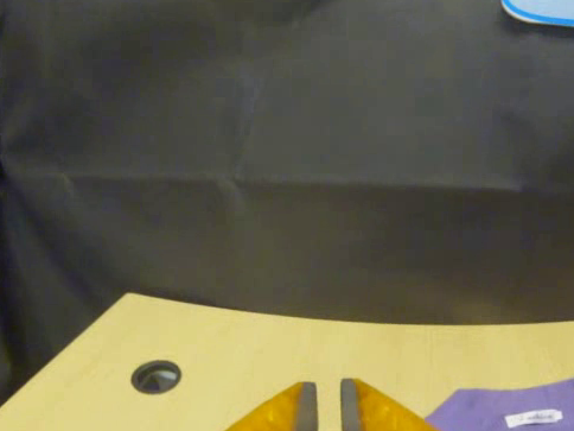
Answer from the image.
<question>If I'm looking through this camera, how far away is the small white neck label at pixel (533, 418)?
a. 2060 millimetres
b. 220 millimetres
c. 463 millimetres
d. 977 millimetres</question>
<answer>b.</answer>
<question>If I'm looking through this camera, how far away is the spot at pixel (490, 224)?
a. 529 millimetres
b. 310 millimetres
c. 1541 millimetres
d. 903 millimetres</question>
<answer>b.</answer>
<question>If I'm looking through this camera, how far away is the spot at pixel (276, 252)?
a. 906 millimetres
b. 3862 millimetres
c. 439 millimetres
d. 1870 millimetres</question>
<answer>c.</answer>
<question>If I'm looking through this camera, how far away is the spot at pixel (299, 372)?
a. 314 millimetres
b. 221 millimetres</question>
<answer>a.</answer>
